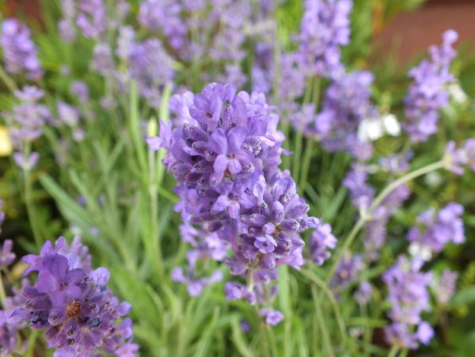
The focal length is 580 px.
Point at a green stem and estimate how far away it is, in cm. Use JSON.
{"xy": [375, 205], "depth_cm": 16.3}
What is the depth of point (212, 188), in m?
0.114
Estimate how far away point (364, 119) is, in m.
0.228
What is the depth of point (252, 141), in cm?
11.4
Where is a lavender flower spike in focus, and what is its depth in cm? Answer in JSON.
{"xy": [234, 190], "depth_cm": 11.3}
